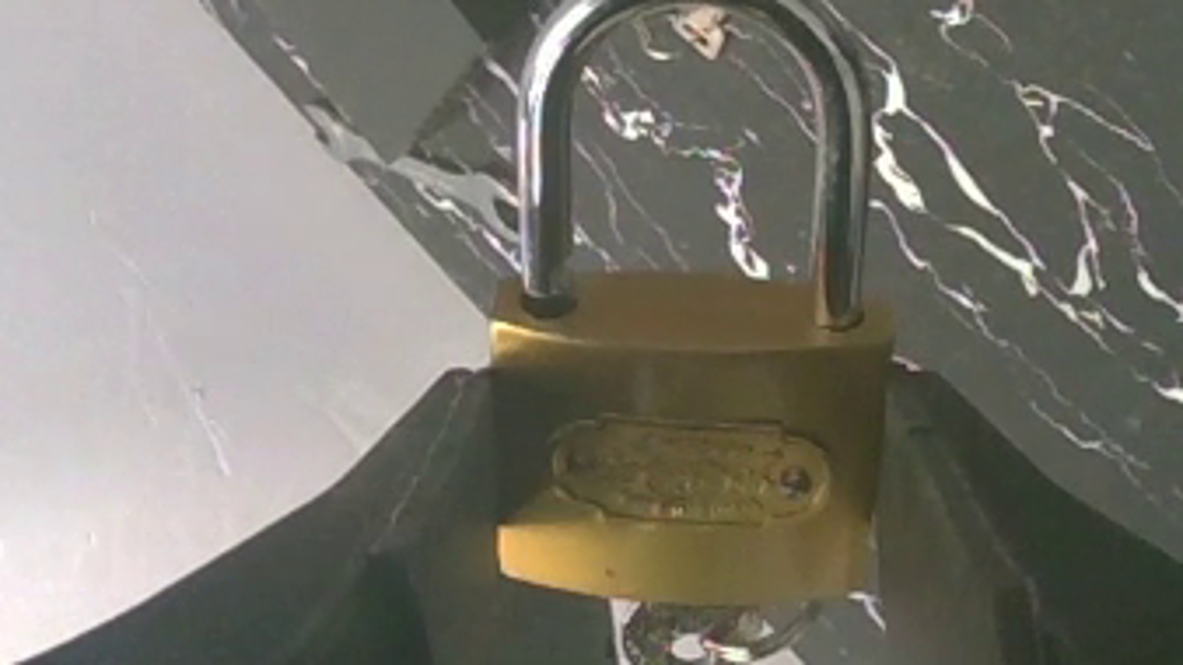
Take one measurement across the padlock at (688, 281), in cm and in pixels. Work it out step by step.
Physical size ~ 3.2 cm
Opposite edges: (509, 281), (859, 281)
Size in the image = 859 - 509 = 350 px
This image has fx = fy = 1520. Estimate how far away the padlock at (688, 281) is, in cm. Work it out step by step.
Depth = focal length * physical size / size in the image = 1520 * 3.2 / 350 = 13.9 cm
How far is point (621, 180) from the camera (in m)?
0.589
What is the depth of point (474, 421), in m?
0.126
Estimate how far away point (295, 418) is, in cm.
79.1
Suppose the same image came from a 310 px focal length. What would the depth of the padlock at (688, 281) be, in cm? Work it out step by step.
Depth = focal length * physical size / size in the image = 310 * 3.2 / 350 = 2.8 cm
